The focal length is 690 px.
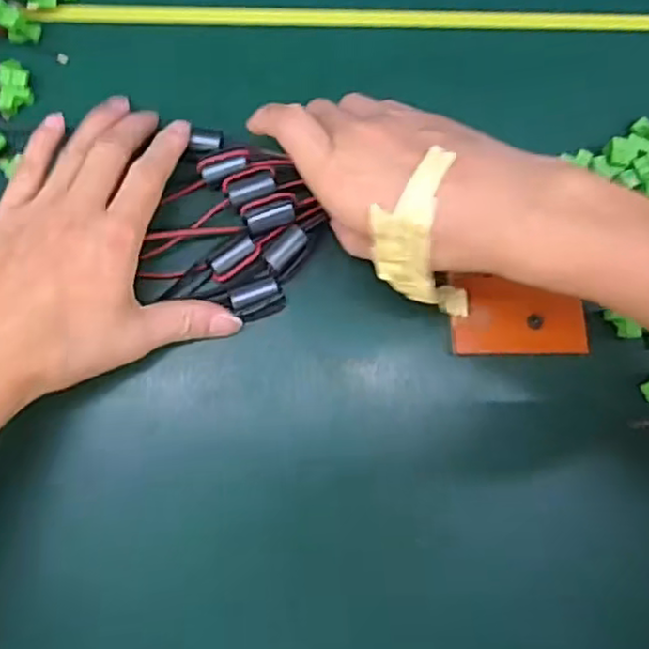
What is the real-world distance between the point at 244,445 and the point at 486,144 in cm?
22.2

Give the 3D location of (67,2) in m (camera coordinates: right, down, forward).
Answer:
(-0.170, -0.213, 0.417)

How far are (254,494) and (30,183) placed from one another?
0.742ft

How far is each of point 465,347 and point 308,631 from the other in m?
0.204

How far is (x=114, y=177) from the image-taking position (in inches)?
14.30

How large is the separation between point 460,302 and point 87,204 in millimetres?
213

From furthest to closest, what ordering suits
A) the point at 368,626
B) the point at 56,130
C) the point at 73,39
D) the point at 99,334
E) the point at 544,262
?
the point at 368,626 → the point at 73,39 → the point at 56,130 → the point at 99,334 → the point at 544,262

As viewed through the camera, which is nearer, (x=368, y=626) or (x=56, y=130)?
(x=56, y=130)

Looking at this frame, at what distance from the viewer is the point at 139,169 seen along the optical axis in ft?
1.199

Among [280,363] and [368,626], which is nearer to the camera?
[280,363]

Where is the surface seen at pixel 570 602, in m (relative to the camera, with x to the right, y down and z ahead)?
(0.141, 0.155, 0.440)

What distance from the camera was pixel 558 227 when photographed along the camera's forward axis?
30.3 cm

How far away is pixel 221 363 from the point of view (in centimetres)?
40.1

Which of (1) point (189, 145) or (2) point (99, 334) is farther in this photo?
(1) point (189, 145)

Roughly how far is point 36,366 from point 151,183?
0.113m

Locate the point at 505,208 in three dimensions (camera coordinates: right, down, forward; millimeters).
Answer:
(81, -54, 309)

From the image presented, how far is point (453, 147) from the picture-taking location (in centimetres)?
32.2

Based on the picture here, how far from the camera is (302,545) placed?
453 mm

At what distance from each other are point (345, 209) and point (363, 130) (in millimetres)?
43

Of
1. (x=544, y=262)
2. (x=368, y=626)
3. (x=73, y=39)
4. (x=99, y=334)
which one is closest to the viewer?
(x=544, y=262)

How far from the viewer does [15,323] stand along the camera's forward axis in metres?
0.320

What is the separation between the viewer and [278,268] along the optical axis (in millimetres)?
397

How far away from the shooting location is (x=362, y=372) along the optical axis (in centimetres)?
41.0
